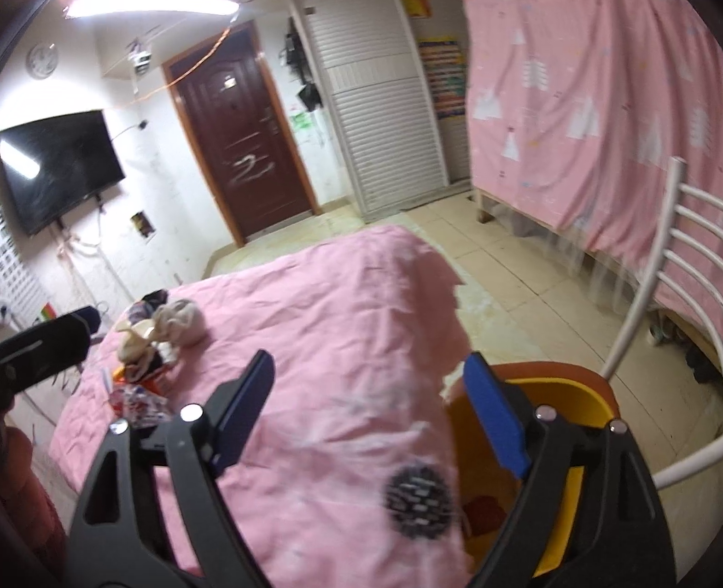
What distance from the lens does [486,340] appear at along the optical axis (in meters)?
1.07

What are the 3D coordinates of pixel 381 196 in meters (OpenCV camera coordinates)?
(0.149, -0.752, 2.092)

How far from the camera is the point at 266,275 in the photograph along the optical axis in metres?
0.36

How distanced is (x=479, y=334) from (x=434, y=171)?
1492mm

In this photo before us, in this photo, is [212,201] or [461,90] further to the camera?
[212,201]

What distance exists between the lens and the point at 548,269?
1.24 m

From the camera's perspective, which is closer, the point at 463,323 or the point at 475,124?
the point at 463,323

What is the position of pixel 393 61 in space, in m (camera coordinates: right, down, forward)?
(0.215, -1.634, 1.491)

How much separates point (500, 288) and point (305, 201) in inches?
78.91

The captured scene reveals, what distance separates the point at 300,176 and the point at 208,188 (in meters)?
0.89

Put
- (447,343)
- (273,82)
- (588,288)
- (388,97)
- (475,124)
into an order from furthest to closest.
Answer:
(273,82) → (388,97) → (475,124) → (588,288) → (447,343)

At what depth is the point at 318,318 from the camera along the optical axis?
263mm

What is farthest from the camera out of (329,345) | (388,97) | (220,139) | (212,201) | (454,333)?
(212,201)

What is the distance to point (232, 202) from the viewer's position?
2.42 meters

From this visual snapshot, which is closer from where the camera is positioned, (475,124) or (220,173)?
(475,124)

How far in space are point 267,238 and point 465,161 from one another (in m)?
1.94

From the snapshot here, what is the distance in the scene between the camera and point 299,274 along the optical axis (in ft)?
1.09

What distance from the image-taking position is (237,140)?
2117 millimetres

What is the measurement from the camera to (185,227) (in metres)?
2.17

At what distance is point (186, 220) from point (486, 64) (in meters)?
2.64

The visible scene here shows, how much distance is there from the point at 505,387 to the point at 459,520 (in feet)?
0.40

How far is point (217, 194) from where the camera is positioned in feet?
7.50

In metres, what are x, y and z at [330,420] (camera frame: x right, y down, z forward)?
(-0.020, 0.081, 0.167)
